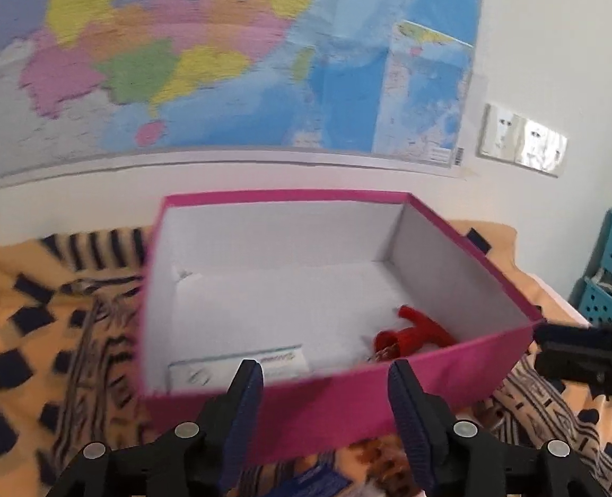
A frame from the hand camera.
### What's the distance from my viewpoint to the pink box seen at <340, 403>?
Close to 17 cm.

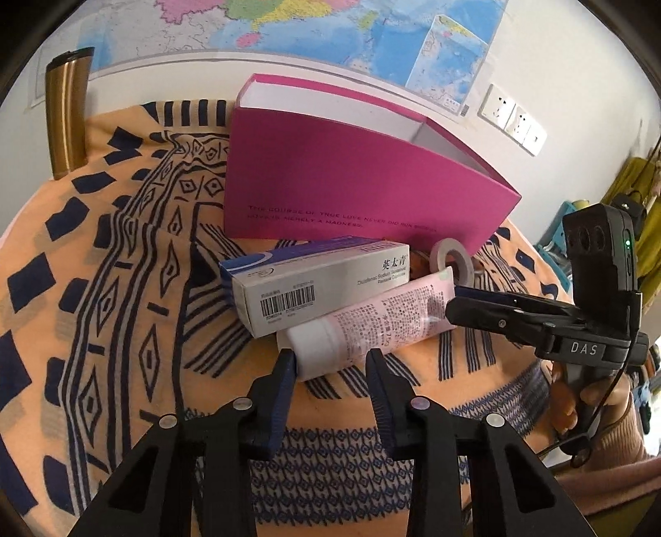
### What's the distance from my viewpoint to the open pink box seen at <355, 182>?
Close to 17 cm.

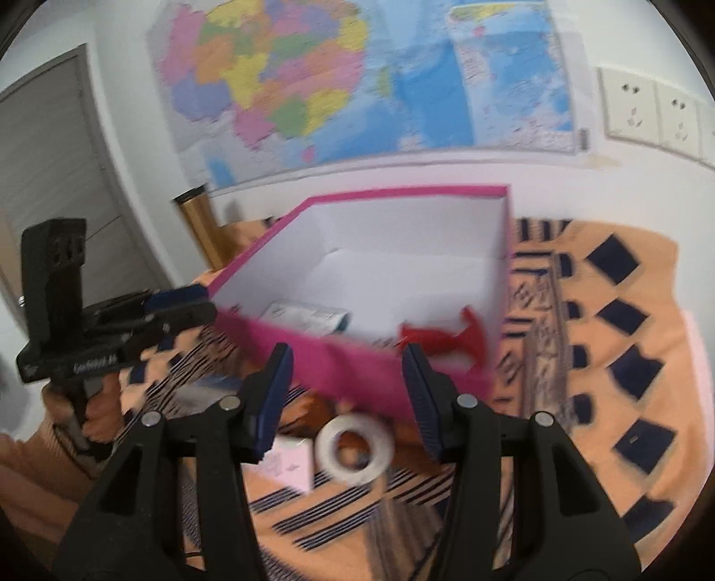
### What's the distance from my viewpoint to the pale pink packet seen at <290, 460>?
Close to 18 cm.

